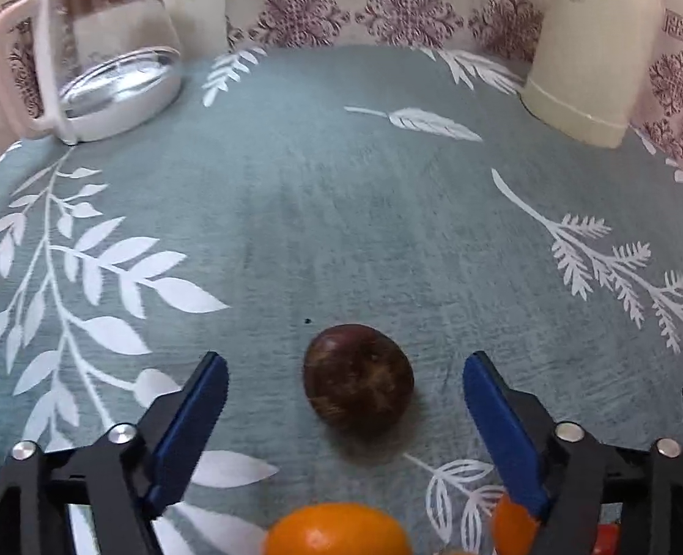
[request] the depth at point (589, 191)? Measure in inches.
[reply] 9.4 inches
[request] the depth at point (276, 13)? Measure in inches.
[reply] 15.3 inches
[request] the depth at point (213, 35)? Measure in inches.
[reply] 17.0 inches
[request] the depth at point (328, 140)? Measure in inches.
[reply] 10.3 inches
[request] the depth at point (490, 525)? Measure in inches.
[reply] 4.4 inches
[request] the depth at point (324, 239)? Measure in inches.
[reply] 7.9 inches
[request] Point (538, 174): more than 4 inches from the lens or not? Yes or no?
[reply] yes
